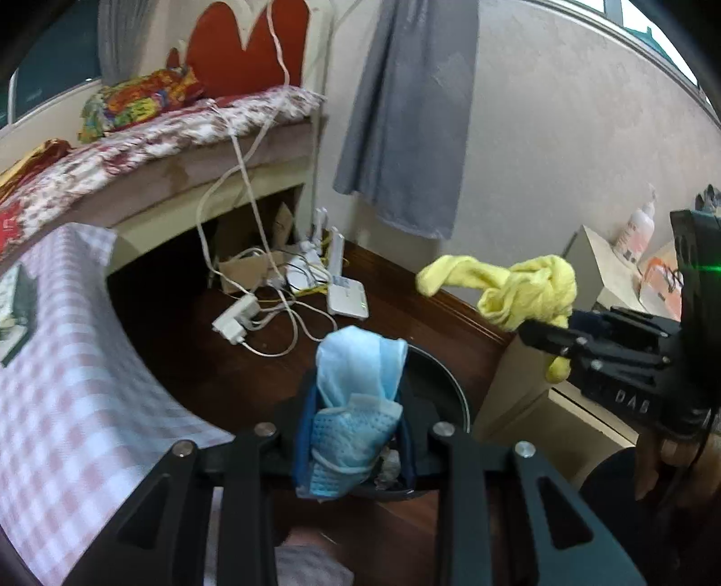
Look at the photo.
Q: Is the camera more than 6 centimetres away from the spot at (392, 426)?
A: Yes.
Q: Is the camera more than 20 centimetres away from the face mask at (356, 388)?
A: No.
Q: Is the camera more than 55 centimetres away from the bin at (444, 383)?
A: No.
Q: Is the camera more than 100 centimetres away from the spot at (357, 186)?
A: No.
